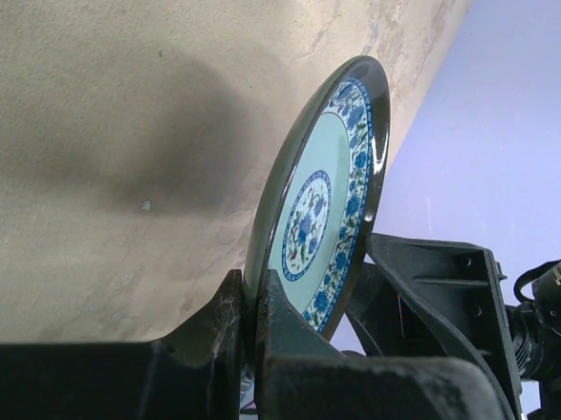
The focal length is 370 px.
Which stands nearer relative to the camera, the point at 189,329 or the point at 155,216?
the point at 189,329

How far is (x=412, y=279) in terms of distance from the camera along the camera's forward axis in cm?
21.1

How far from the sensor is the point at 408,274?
21.1 cm

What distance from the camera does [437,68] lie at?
0.615 m

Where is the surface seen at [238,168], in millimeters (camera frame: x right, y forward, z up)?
(-28, 243, 27)

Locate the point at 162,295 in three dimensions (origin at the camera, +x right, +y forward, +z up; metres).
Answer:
(-0.075, 0.235, -0.055)

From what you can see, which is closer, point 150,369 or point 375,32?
point 150,369

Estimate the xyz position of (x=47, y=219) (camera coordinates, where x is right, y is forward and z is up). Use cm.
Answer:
(-9.1, 14.2, -0.4)

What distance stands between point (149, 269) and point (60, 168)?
8.9 centimetres

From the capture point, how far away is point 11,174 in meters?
0.124

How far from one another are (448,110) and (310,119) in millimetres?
618

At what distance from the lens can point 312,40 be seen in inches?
9.80

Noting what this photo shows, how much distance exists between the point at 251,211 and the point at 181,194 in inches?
3.49

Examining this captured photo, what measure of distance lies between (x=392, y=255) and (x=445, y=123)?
0.523m

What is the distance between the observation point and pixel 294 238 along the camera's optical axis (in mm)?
165

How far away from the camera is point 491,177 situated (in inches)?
24.59

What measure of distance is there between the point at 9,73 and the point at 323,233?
14.9cm

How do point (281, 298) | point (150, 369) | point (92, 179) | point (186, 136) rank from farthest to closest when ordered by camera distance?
point (186, 136)
point (92, 179)
point (281, 298)
point (150, 369)

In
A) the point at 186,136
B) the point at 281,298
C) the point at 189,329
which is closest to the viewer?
the point at 189,329

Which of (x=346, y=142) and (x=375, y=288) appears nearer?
(x=346, y=142)

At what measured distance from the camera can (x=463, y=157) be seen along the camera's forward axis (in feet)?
2.097

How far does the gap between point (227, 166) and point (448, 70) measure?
22.42 inches

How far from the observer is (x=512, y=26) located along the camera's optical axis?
0.621 m
